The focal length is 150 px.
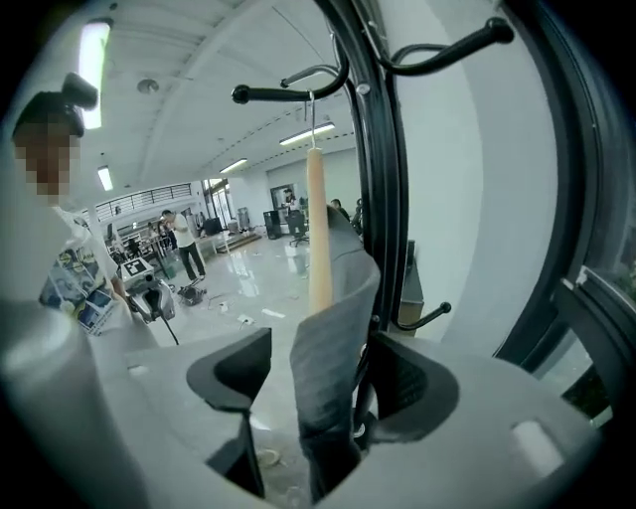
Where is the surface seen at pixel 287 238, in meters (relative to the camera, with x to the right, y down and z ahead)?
(-1.070, -0.527, 4.937)

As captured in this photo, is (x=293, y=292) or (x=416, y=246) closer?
(x=416, y=246)

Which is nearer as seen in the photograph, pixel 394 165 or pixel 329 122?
pixel 394 165

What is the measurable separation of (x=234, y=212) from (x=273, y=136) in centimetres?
372.3

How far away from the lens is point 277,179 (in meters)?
4.59

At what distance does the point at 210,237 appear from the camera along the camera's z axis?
3866 mm

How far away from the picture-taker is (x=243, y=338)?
0.07 m

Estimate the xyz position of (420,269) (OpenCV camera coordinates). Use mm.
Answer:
(602, 96, 793)

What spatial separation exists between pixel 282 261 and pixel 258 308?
4.804 feet

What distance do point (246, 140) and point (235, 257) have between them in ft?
9.86

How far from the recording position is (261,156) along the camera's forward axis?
3.96 meters

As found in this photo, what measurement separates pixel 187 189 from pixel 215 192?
3.534 ft

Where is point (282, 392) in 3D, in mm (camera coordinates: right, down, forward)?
(-312, 1169, 982)

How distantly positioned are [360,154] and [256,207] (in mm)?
5811

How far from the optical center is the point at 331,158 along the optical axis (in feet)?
12.30

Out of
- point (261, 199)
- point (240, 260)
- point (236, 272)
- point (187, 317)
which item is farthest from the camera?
point (261, 199)

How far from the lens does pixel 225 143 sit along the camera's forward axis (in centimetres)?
262.7

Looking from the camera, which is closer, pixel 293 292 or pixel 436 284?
pixel 436 284

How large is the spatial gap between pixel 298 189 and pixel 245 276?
3.08 m

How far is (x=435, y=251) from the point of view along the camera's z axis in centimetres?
55.0

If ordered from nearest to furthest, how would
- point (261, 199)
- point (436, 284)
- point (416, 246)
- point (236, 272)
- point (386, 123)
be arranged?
point (386, 123) → point (436, 284) → point (416, 246) → point (236, 272) → point (261, 199)

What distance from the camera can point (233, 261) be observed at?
11.895 ft

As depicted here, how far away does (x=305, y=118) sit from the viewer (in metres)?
2.16
